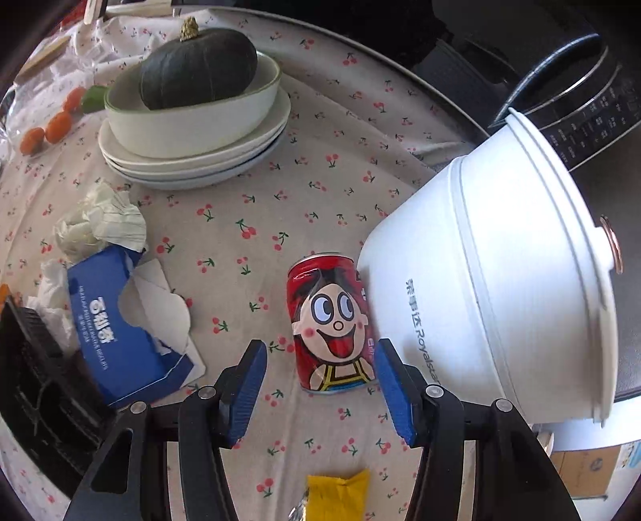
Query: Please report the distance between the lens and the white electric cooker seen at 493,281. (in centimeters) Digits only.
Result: 8.9
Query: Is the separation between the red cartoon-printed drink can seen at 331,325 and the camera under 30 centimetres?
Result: yep
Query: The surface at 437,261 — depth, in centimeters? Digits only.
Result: 11.7
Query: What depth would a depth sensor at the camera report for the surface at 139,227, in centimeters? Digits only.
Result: 11.4
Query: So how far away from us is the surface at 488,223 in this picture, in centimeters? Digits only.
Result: 9.2
